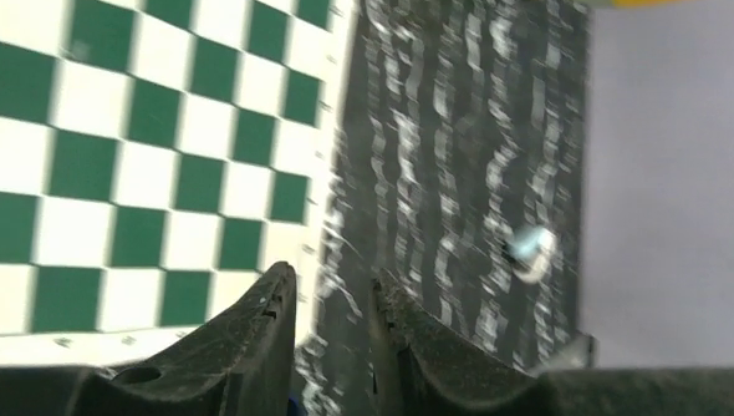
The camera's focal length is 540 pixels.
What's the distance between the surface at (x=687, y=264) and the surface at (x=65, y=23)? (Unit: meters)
0.759 meters

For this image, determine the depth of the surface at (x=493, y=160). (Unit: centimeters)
60.1 centimeters

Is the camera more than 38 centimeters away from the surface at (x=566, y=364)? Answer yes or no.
yes

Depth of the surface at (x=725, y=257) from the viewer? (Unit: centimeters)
70.0 centimeters

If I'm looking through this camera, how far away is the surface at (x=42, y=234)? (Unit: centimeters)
27.6 centimeters

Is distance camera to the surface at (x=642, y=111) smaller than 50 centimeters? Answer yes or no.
no

